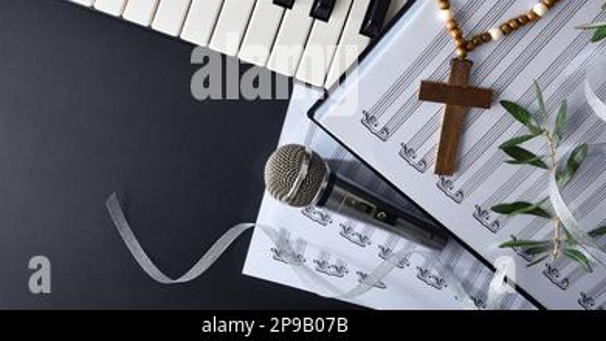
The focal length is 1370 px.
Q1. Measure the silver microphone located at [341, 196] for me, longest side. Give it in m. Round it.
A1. 0.15 m

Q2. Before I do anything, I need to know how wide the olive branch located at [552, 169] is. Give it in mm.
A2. 68 mm

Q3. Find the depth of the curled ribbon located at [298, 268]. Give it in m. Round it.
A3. 1.14 m

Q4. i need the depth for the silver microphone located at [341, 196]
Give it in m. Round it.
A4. 1.07 m

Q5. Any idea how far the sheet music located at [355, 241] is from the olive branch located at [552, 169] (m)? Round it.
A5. 0.20 m

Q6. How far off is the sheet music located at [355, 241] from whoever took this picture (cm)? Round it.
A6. 114 cm

